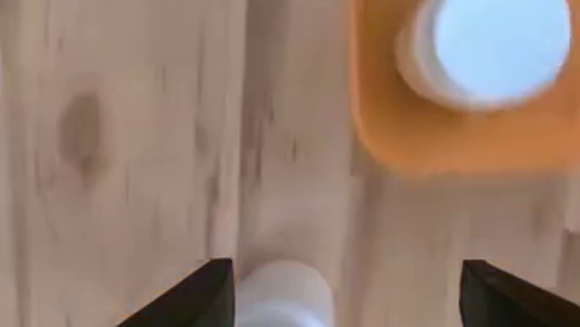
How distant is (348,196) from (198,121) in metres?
0.066

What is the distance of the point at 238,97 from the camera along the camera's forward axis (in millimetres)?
220

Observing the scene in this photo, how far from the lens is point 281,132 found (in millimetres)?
221

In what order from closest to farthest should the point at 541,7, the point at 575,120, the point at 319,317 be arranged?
the point at 541,7, the point at 319,317, the point at 575,120

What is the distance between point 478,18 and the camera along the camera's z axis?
143 mm

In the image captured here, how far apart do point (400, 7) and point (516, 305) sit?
15.4cm

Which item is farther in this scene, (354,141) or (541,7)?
(354,141)

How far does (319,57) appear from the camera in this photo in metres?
0.217

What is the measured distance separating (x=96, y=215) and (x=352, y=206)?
0.104 metres

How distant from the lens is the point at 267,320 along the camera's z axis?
0.167 metres

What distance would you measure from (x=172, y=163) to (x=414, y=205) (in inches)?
3.85

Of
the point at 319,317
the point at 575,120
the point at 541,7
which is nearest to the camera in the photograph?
the point at 541,7

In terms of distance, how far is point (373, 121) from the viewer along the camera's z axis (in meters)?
0.219

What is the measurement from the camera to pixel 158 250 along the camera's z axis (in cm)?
22.9

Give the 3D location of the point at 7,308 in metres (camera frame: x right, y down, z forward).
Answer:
(-0.119, 0.061, 0.236)

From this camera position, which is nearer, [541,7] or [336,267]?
[541,7]

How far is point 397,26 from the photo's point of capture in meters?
0.214

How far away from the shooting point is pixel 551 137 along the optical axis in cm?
21.6

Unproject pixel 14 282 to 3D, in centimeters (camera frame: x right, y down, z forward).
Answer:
(-11.5, 5.0, 23.4)

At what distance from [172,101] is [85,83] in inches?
1.37

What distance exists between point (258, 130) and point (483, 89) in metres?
0.100

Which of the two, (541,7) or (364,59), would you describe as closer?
(541,7)

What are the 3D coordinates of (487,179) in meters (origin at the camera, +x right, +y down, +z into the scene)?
(0.078, 0.006, 0.219)
